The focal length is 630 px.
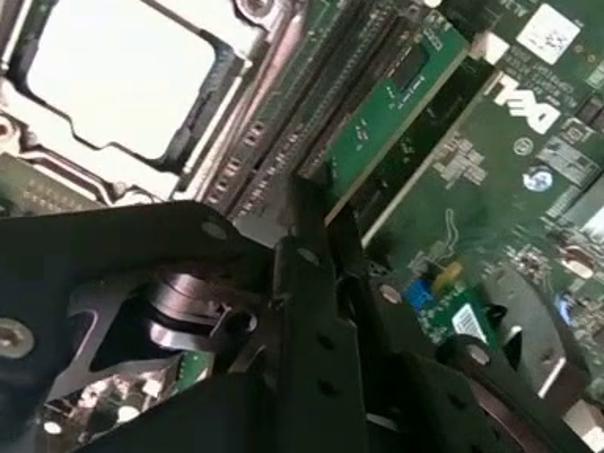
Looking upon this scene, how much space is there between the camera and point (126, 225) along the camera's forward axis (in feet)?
0.344

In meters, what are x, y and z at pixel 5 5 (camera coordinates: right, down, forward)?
(-0.081, -0.060, 0.167)

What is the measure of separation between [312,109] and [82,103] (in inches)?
2.57

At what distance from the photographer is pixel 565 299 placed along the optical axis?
21.0 cm

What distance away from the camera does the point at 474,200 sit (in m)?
0.196

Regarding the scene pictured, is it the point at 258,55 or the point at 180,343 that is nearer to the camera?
the point at 180,343

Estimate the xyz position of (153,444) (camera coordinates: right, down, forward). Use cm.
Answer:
(-1.8, 2.6, 7.2)

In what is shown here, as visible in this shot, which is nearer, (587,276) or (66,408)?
(587,276)

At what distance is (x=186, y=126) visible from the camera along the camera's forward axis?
0.179 meters

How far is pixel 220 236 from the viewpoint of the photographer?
4.68 inches

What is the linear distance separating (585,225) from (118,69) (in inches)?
5.53

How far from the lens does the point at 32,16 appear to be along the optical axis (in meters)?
0.166

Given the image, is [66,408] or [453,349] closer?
[453,349]

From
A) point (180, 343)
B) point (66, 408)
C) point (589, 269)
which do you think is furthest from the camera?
point (66, 408)

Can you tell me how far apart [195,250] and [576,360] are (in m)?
0.091

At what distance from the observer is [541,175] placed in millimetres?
190

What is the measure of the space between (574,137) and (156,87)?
4.79 inches

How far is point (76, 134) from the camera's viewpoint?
18.0 centimetres

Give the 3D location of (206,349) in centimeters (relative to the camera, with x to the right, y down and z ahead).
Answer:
(-1.7, 2.3, 11.2)

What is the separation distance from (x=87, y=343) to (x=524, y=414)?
0.251 feet

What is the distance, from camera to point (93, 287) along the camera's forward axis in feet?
0.298

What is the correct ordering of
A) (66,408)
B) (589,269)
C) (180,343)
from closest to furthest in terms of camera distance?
(180,343), (589,269), (66,408)
